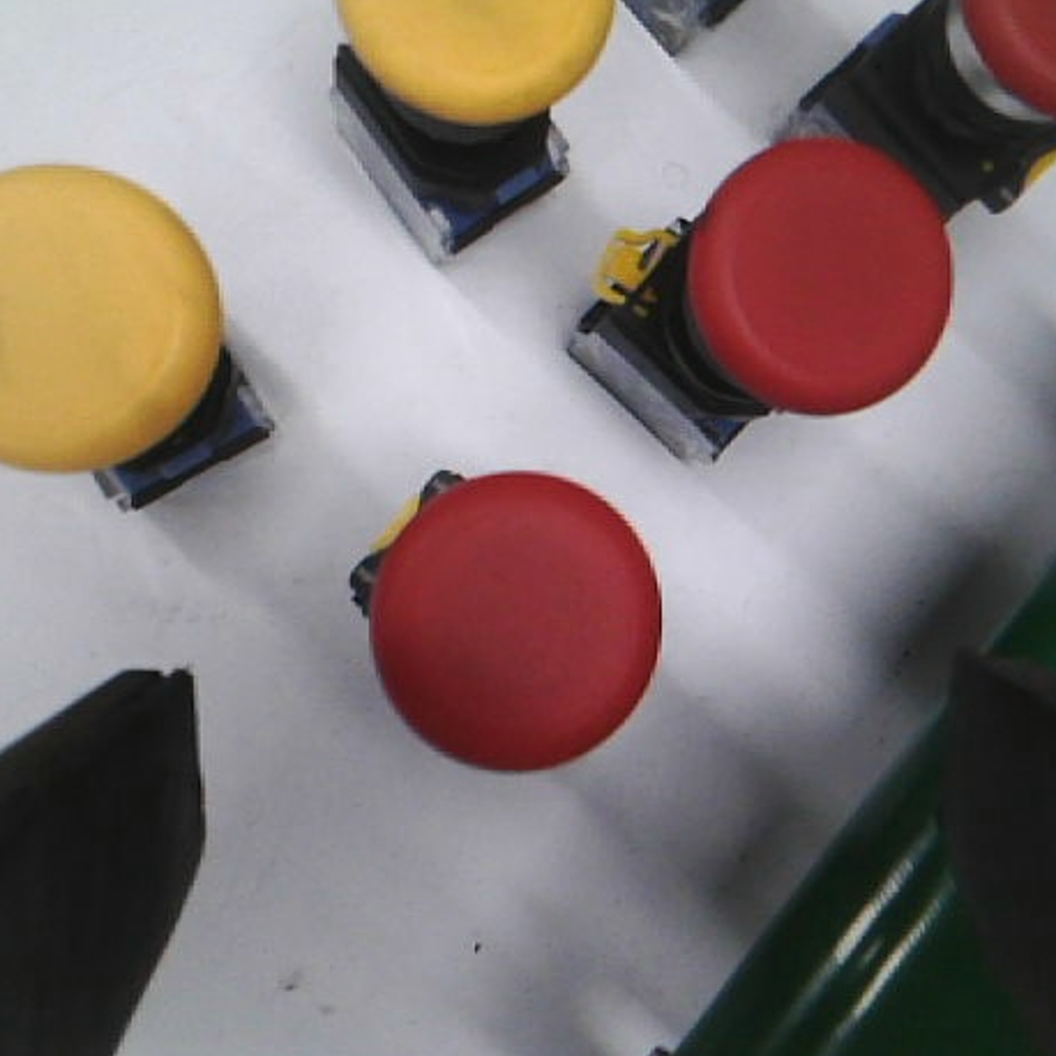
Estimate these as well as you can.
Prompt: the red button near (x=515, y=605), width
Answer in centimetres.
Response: About 3.8 centimetres, judging by the image.

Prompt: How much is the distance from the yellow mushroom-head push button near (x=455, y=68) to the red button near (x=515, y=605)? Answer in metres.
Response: Approximately 0.071 metres.

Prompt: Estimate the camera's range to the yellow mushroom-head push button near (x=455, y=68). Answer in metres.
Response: I'd say 0.151 metres.

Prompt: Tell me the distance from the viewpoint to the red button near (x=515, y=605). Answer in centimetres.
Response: The depth is 14.7 centimetres.

